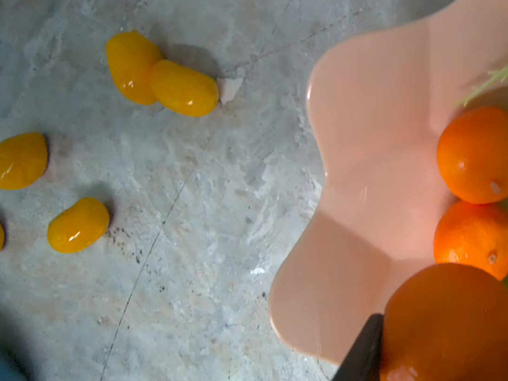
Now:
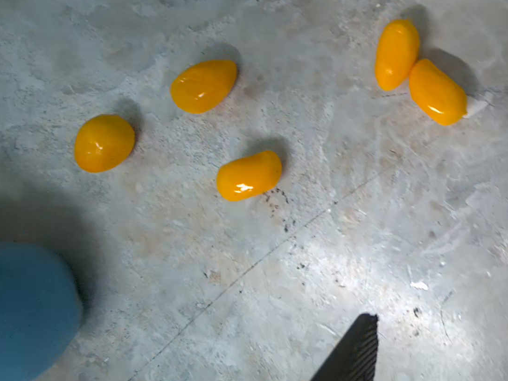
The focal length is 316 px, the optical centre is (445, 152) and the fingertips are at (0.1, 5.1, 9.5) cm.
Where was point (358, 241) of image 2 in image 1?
[194, 249]
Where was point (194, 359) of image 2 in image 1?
out of view
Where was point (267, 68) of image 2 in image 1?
[66, 126]
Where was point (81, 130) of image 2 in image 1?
out of view
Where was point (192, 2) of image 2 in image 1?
out of view
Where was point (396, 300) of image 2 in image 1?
[245, 291]
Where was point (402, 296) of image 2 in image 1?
[248, 286]
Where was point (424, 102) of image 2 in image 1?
[171, 102]
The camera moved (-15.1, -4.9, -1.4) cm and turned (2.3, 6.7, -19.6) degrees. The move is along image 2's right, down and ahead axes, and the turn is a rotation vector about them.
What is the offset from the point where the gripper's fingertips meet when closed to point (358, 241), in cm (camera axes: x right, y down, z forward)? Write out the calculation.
In image 1: (194, 249)
Lens distortion: small
With the camera's turn undone = (194, 249) rotated by (-2.3, -6.7, 19.6) degrees = (102, 167)
Disparity in x = 102 - 358 = -256 px
Pixels from centre = 102 - 445 = -343 px
Depth = (focal length × move right - pixels from centre × move ahead) / disparity = (316 × (-15.1) - (-343) × (-1.4)) / (-256) = (-4771.6 - 480.2) / (-256) = -5251.8 / (-256) = 20.5 cm
Right of the camera ≈ -5.7 cm
Down from the camera ≈ 5.4 cm
Offset = (right, down, depth) - fingertips = (-5.7, 5.4, 20.5) - (0.1, 5.1, 9.5) = (-5.8, 0.3, 11.0) cm
Between the fingers? no
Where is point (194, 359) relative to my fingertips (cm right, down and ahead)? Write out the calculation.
In image 1: out of view, so can't triangulate
Depth by eye ≈ 22.1 cm
Right of the camera ≈ -17.8 cm
Down from the camera ≈ 13.6 cm
Offset = (right, down, depth) - fingertips = (-17.8, 13.6, 22.1) - (0.1, 5.1, 9.5) = (-17.9, 8.5, 12.6) cm
Between the fingers? no
